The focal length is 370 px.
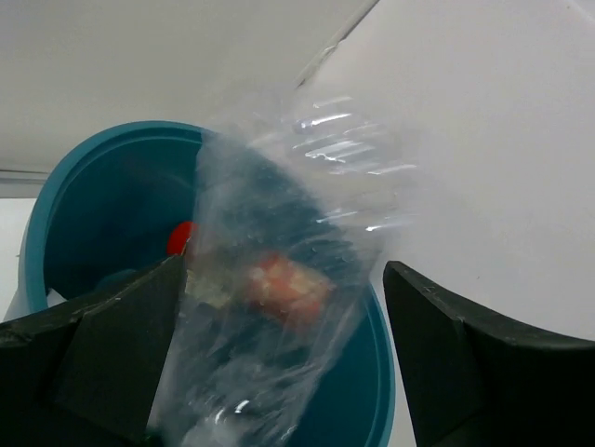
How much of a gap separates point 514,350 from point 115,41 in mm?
440

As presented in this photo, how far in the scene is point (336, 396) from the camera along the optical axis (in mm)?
267

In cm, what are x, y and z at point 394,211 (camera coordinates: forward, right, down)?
(50.0, 13.3, -2.1)

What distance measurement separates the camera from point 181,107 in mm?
503

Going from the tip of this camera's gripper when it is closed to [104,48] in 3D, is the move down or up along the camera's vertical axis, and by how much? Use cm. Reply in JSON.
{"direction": "up", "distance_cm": 20.1}

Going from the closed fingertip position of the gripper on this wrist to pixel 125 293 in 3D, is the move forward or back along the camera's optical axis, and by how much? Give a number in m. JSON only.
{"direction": "back", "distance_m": 0.047}

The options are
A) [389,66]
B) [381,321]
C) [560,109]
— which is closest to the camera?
[381,321]

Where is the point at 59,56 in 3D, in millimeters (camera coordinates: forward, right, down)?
(359, -237, -169)

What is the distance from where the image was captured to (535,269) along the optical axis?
1.353 ft

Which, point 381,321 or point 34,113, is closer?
point 381,321

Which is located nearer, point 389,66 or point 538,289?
point 538,289

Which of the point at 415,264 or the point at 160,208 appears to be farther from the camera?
the point at 415,264

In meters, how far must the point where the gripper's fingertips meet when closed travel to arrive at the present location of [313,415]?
0.171

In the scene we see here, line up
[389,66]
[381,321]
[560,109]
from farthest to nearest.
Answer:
[389,66], [560,109], [381,321]

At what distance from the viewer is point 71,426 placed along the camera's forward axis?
7.9 centimetres

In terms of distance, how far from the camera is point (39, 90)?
37.9 centimetres

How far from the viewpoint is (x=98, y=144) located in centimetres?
19.4

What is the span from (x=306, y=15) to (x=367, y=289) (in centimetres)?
36.8

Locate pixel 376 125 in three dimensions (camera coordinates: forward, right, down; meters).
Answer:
(0.515, 0.112, -0.143)

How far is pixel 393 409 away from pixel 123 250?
0.809 ft

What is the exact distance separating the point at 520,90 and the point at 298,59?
0.294 m

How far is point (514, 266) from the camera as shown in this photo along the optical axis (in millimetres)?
425

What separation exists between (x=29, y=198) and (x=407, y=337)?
483 millimetres

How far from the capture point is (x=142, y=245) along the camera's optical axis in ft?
1.057

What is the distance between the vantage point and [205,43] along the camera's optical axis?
0.430 metres

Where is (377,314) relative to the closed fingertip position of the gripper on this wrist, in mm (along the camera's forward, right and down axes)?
(137, 69, 52)

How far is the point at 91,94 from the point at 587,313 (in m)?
0.599
